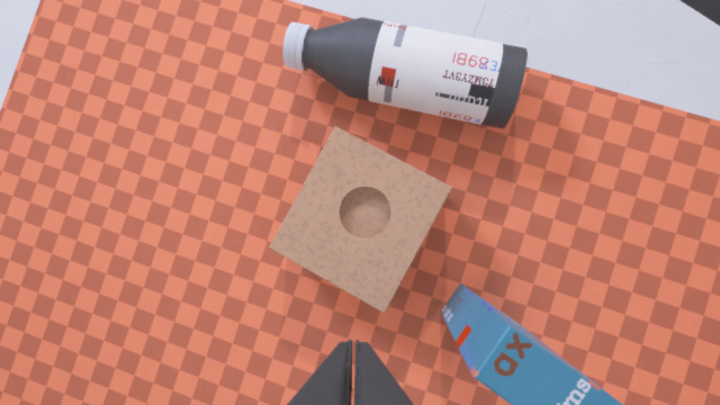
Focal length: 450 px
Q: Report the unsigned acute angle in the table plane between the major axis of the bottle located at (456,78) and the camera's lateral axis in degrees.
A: approximately 13°
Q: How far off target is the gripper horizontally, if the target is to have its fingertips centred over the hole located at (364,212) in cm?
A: approximately 5.0 cm
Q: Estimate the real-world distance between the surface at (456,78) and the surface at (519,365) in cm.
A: approximately 17.2 cm
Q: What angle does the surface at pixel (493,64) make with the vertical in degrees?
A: approximately 83°
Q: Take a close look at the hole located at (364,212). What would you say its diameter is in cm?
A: approximately 3.2 cm
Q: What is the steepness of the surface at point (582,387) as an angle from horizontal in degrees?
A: approximately 1°
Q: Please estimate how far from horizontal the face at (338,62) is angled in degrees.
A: approximately 39°
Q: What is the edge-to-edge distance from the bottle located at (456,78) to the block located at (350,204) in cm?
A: approximately 2.6 cm
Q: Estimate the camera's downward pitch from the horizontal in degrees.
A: approximately 84°
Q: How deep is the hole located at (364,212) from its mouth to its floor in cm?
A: approximately 0.8 cm
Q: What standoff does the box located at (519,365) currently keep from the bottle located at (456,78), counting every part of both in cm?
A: approximately 10.7 cm
